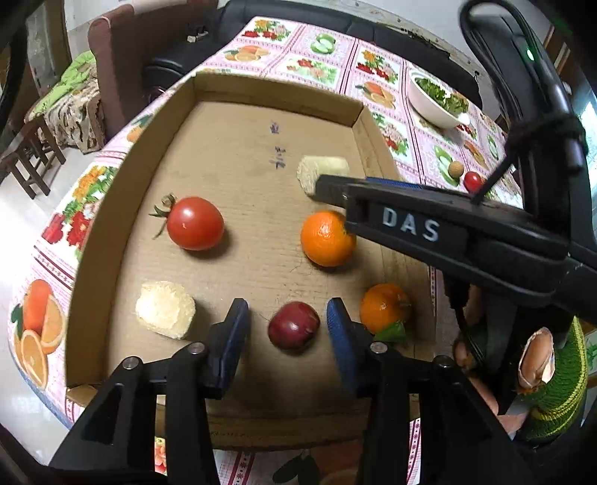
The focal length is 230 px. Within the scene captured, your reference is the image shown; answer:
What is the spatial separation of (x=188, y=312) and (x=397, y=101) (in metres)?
0.446

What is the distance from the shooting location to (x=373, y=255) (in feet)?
0.551

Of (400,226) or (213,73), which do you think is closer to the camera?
(400,226)

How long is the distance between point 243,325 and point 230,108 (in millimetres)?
224

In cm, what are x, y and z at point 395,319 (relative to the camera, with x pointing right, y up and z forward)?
(6.4, -4.4, 11.9)

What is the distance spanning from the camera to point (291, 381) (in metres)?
0.117

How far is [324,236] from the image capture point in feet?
0.432

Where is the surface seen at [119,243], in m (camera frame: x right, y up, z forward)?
(-0.111, 0.001, 0.124)

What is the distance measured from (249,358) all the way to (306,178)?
0.132 m

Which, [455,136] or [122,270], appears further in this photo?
[455,136]

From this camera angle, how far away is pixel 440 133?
12.28 inches

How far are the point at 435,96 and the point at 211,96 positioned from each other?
0.374 meters

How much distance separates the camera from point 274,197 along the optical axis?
0.172 m

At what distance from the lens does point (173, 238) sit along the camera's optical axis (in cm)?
12.1

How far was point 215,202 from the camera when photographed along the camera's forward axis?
16.0 cm

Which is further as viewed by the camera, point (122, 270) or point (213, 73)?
point (213, 73)

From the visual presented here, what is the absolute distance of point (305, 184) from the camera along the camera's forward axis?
0.175m
